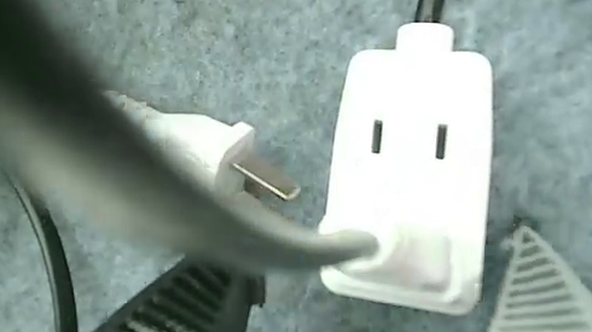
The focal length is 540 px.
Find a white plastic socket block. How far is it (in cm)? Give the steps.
Location: (421, 150)
Edges: (397, 303), (419, 25)
Size in the image = sqrt((419 - 397)^2 + (303 - 25)^2) = 279 px
Real size: about 5.5 cm
Depth = focal length * real size / size in the image = 540 * 5.5 / 279 = 10.6 cm
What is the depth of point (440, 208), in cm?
10.6
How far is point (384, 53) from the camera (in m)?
0.112
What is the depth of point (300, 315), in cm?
12.5
